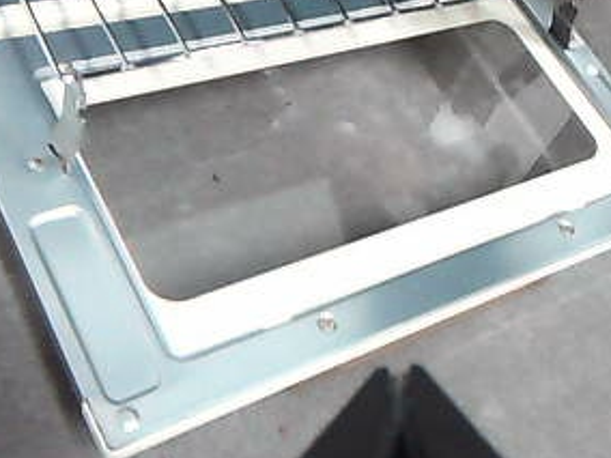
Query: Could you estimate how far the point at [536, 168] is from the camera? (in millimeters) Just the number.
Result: 480
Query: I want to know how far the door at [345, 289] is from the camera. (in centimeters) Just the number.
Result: 36.5
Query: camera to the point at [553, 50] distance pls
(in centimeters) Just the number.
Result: 48.5
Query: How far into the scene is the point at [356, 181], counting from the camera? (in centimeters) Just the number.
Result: 44.2
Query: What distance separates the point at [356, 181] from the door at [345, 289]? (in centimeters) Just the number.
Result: 8.9
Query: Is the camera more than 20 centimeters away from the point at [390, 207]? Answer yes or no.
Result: yes
